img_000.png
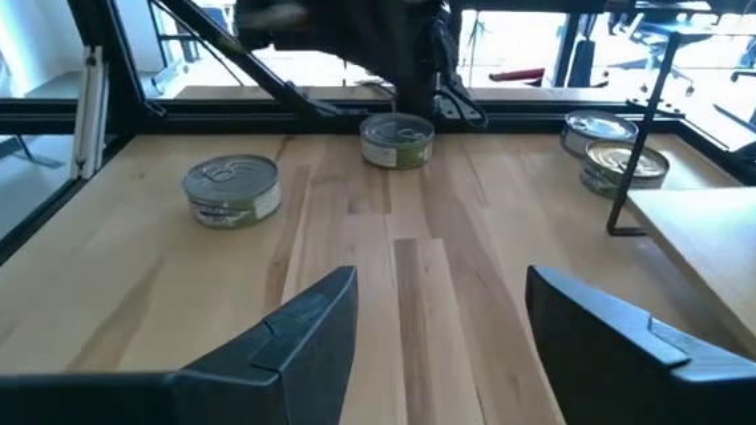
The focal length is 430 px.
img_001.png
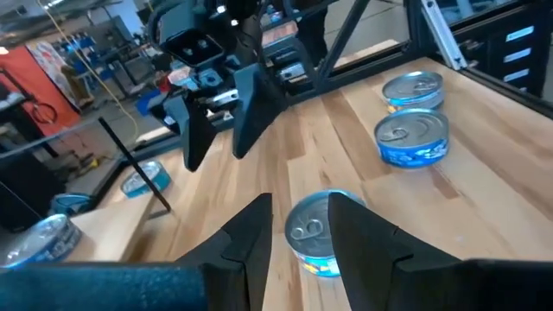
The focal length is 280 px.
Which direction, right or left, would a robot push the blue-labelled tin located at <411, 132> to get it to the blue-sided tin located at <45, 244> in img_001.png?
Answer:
Left
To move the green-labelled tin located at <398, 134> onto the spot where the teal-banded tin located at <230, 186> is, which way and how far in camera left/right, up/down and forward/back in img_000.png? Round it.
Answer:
15 centimetres left / 6 centimetres down / 10 centimetres back
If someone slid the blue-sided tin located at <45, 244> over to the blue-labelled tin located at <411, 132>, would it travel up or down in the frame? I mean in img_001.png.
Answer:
Up
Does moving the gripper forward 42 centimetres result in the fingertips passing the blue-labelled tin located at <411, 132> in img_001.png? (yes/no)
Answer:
Yes
